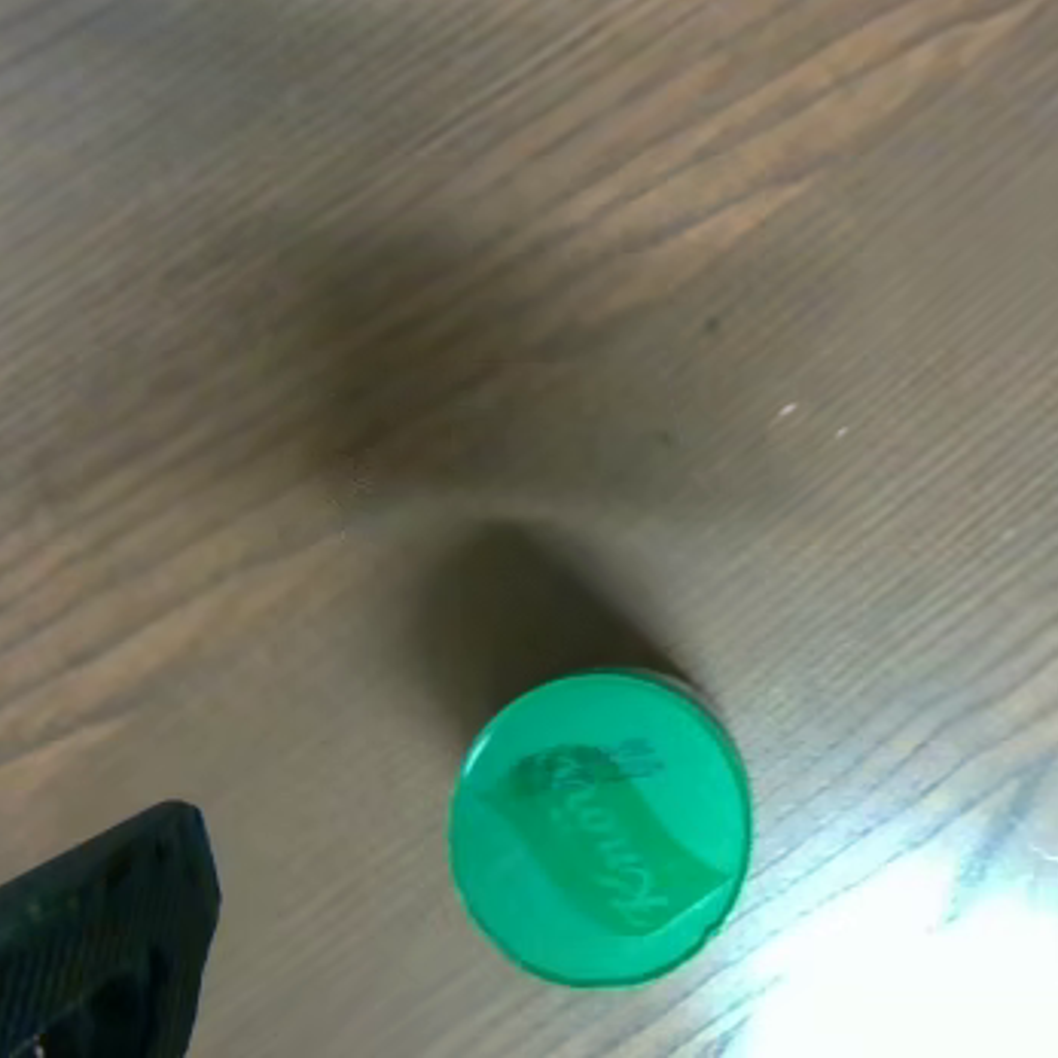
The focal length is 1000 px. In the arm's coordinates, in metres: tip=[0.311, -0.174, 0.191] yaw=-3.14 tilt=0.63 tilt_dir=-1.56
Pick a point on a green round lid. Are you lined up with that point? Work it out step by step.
Green round lid: at (602, 785)
Going straight down, the gripper lands at: (672, 764)
Error right in the image ≈ -0.015 m
Error up in the image ≈ -0.005 m
Image right, in the arm's axes = (cos(yaw), sin(yaw)) = (cos(-3.14), sin(-3.14)) = (-1.000, -0.002)
Image up, in the arm's axes = (-sin(yaw), cos(yaw)) = (0.002, -1.000)
Move = error right × image right + error up × image up = -0.015 × (-1.000, -0.002) + (-0.005) × (0.002, -1.000) = (0.015, 0.005) m
Target = tip + move = (0.311, -0.174) + (0.015, 0.005) = (0.326, -0.169) m
Length of the move = √(0.015² + 0.005²) = 0.016 m
Lined up (within 0.02 m)? 0.016 < 0.02, so yes
